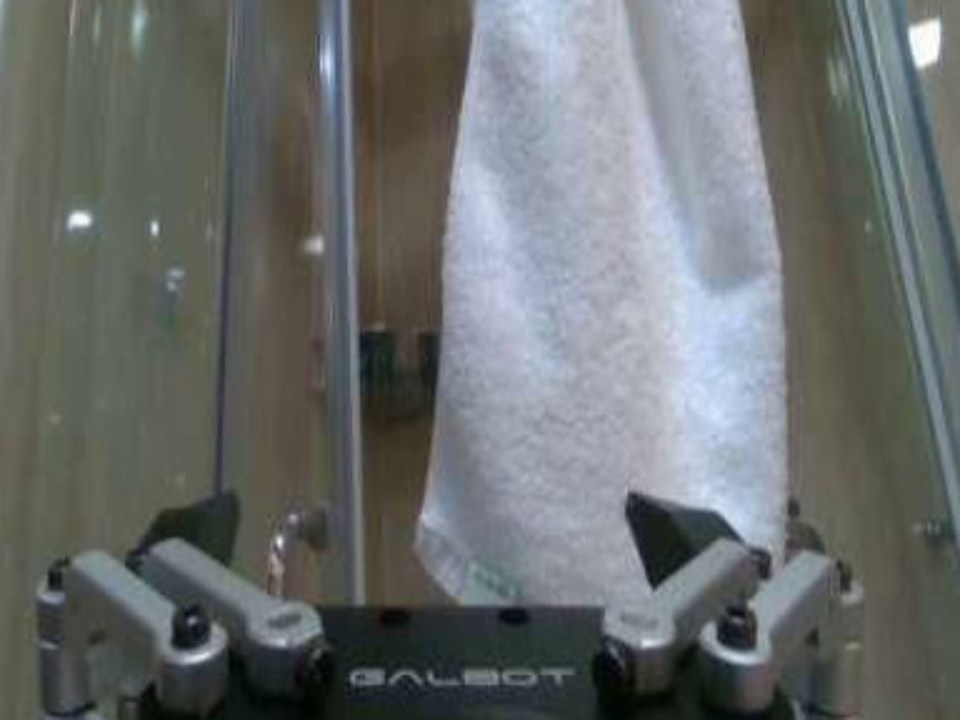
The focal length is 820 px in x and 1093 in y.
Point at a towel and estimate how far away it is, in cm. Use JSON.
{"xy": [616, 328], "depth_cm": 40.9}
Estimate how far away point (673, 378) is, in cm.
42.8
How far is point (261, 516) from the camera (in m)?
0.528
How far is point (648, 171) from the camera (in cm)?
46.7
